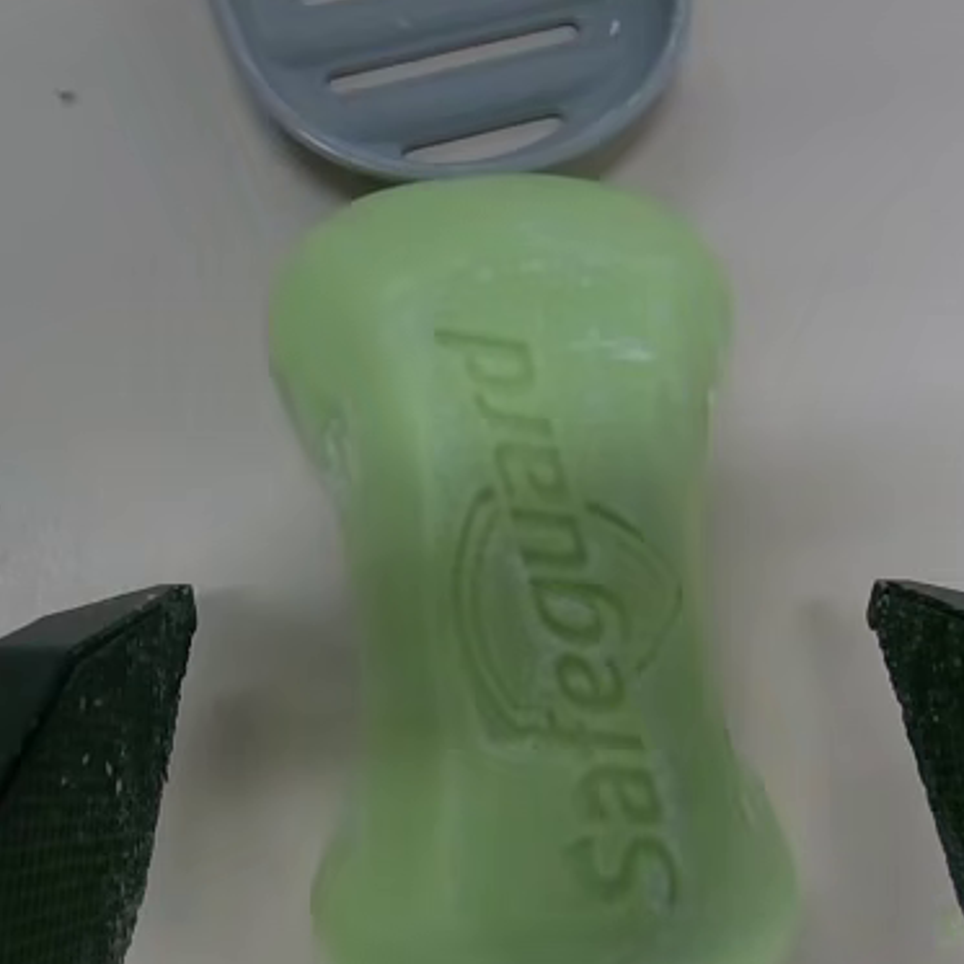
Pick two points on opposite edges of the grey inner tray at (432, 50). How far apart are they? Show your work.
True size ≈ 5.6 cm
Edge pixels: (233, 50), (681, 50)
Size in pixels = 681 - 233 = 448 px
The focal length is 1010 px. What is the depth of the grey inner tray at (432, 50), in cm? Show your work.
Depth = focal length · true size / size in pixels = 1010 · 5.6 / 448 = 12.6 cm
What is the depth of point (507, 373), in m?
0.10
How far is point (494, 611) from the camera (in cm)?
9.3
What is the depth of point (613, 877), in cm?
8.9
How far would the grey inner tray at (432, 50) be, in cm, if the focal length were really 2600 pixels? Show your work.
Depth = focal length · true size / size in pixels = 2600 · 5.6 / 448 = 32.5 cm
